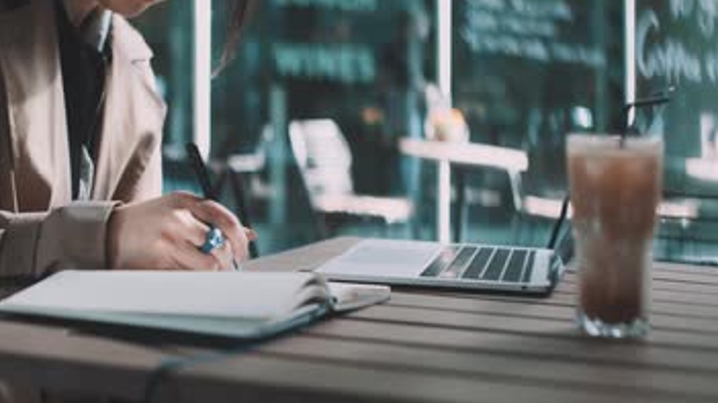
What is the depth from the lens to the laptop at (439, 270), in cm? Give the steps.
Opposite edges: (331, 258), (562, 273)
Physical size parallel to the image plane: about 25.9 cm
Size in the image = sqrt((562 - 331)^2 + (273 - 258)^2) = 231 px
Focal length: about 1140 px
Distance from the camera = focal length * physical size / size in the image = 1140 * 25.9 / 231 = 127.8 cm
